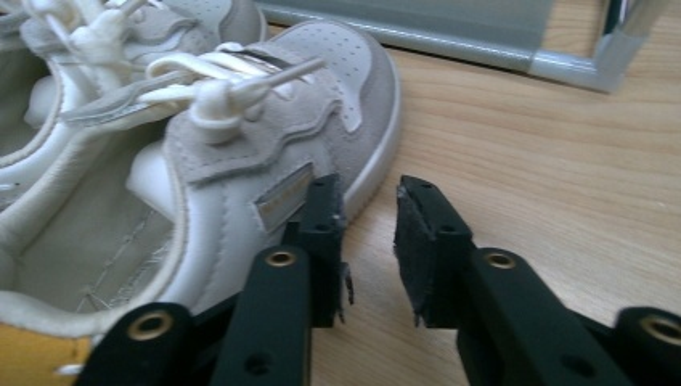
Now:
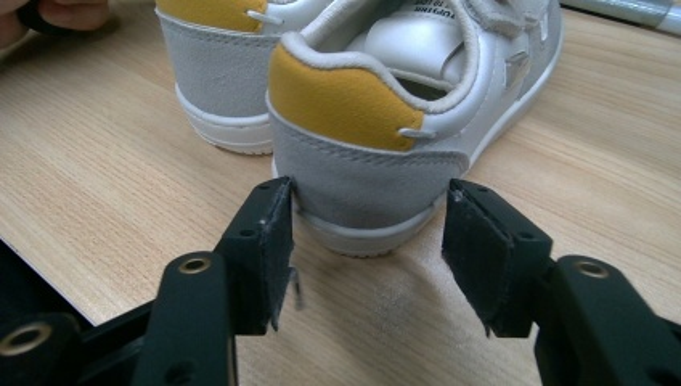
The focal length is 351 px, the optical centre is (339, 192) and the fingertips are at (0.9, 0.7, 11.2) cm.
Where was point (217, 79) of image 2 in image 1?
out of view
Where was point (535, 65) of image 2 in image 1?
[345, 161]
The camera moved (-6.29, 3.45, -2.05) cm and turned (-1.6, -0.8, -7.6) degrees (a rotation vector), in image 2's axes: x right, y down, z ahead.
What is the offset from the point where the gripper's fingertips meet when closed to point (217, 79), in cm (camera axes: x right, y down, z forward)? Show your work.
In image 1: out of view, so can't triangulate
Estimated depth ≈ 12.5 cm
Right of the camera = (x − centre x) × depth ÷ focal length = (217 − 339) × 12.5 ÷ 351 = -4.3 cm
Down from the camera = (y − centre y) × depth ÷ focal length = (79 − 192) × 12.5 ÷ 351 = -4.0 cm
Offset = (right, down, depth) − fingertips = (-4.3, -4.0, 12.5) − (0.9, 0.7, 11.2) = (-5.2, -4.7, 1.3) cm
Would the fingertips close on that exact spot? no
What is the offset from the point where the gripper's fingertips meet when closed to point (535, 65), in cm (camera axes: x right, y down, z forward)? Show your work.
In image 1: (345, 161)
Lens distortion: small
With the camera's turn undone = (345, 161) rotated by (1.6, 0.8, 7.6) degrees = (355, 153)
Shift in x = 355 − 535 = -180 px
Pixels from centre = 355 − 339 = 16 px
Depth = (focal length × move right − pixels from centre × move ahead) ÷ shift = (351 × (-6.29) − 16 × (-2.05)) ÷ (-180) = (-2207.79 − (-32.8)) ÷ (-180) = -2174.99 ÷ (-180) = 12.1 cm
Right of the camera = (x − centre x) × depth ÷ focal length = (535 − 339) × 12.1 ÷ 351 = 6.8 cm
Down from the camera = (y − centre y) × depth ÷ focal length = (65 − 192) × 12.1 ÷ 351 = -4.4 cm
Offset = (right, down, depth) − fingertips = (6.8, -4.4, 12.1) − (0.9, 0.7, 11.2) = (5.9, -5.1, 0.9) cm
Would the fingertips close on that exact spot? no
